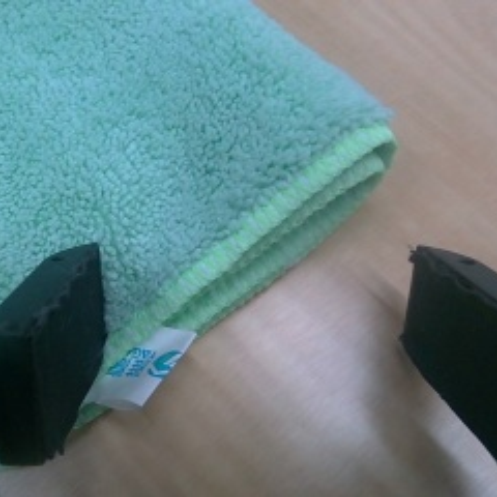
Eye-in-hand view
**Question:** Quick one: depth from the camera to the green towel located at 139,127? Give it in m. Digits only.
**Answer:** 0.100

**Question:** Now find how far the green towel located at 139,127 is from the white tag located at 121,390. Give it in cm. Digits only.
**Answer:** 5.6

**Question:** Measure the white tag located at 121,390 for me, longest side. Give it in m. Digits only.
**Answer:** 0.020

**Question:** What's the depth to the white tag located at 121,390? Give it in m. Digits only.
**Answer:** 0.082

